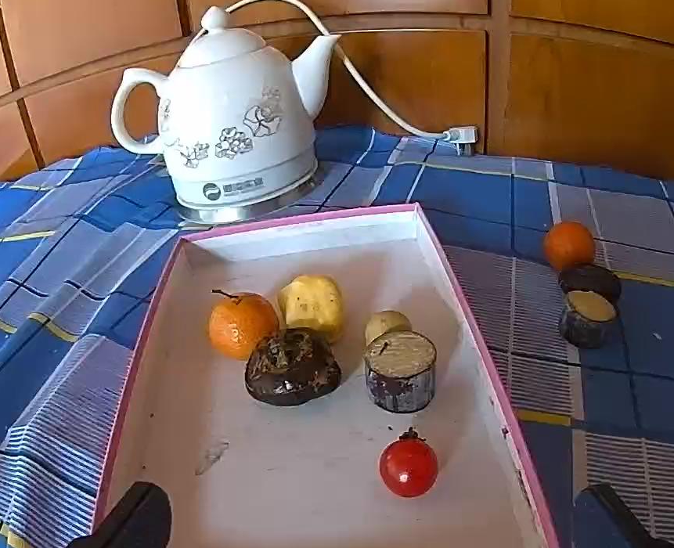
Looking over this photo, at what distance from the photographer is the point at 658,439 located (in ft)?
0.678

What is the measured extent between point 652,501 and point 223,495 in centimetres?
21.2

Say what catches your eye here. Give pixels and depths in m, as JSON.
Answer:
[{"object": "tangerine", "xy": [242, 325], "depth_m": 0.268}, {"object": "cherry tomato", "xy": [408, 466], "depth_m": 0.188}, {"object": "pink-rimmed white tray", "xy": [517, 451], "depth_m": 0.184}, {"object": "dark wrinkled fruit", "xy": [293, 368], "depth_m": 0.240}, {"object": "pale yellow fruit", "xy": [312, 305], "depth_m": 0.282}, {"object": "white floral electric kettle", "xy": [238, 120], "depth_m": 0.400}]

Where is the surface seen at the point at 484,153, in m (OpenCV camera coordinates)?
(0.178, -0.153, 0.562)

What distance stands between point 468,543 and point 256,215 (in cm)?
35.0

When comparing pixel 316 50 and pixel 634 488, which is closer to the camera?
pixel 634 488

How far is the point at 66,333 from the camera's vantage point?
334 millimetres

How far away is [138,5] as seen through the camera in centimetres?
55.5

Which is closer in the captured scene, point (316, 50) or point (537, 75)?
point (316, 50)

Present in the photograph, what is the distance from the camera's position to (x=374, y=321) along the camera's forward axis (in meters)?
0.267

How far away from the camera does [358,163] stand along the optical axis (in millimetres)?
532

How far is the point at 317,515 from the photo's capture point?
0.196 meters

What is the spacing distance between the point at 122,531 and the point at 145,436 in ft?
0.588

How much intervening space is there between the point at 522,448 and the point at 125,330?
0.270 meters

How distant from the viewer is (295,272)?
356 mm

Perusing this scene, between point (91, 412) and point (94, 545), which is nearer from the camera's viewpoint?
point (94, 545)

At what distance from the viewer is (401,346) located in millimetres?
241

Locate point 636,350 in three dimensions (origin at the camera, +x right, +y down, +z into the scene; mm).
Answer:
(193, 44, 264)
